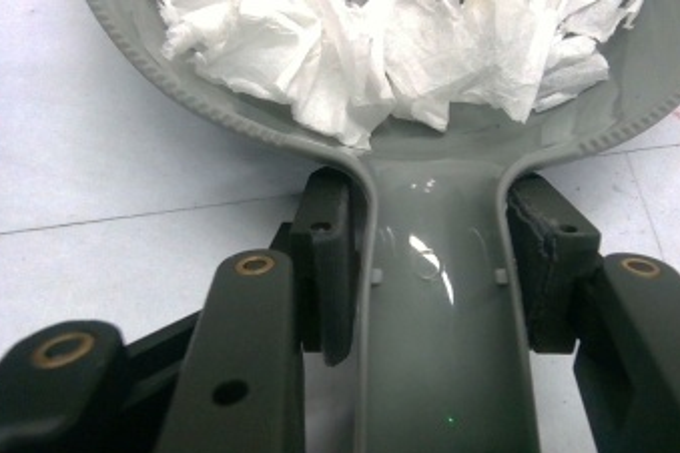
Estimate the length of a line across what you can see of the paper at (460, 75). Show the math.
Physical size: about 9.6 cm
Endpoints: (199, 75), (606, 75)
Apparent size = 606 - 199 = 407 px
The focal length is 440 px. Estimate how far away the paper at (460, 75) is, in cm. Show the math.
Distance = focal length * physical size / apparent size = 440 * 9.6 / 407 = 10.4 cm
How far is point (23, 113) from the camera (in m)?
0.118
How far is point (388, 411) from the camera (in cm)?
7.3
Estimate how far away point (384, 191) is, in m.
0.094
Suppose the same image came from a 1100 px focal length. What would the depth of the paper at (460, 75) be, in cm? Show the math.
Distance = focal length * physical size / apparent size = 1100 * 9.6 / 407 = 25.9 cm
